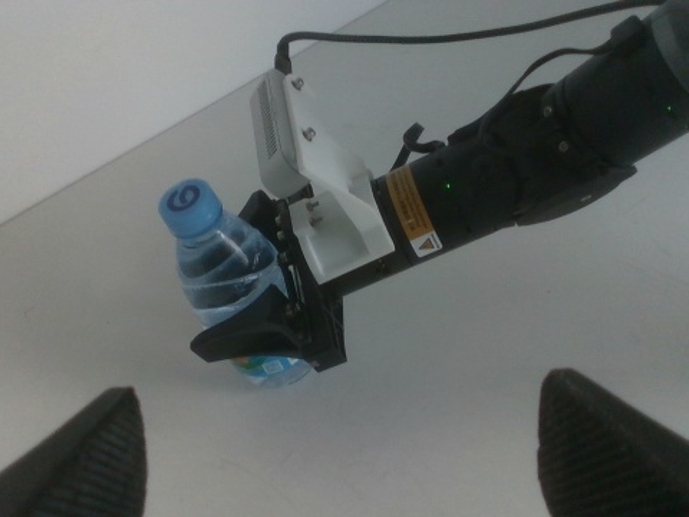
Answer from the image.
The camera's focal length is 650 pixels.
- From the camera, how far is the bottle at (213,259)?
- Approx. 0.357 metres
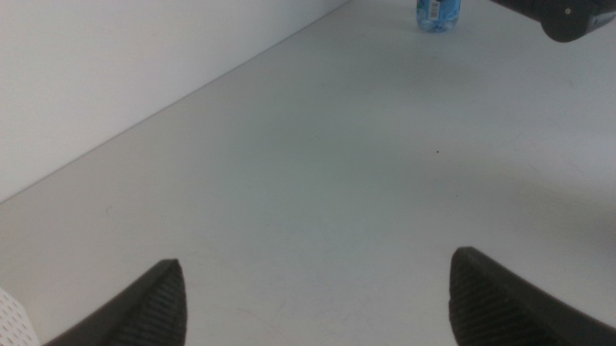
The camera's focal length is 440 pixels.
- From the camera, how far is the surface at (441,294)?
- Approx. 0.413 metres
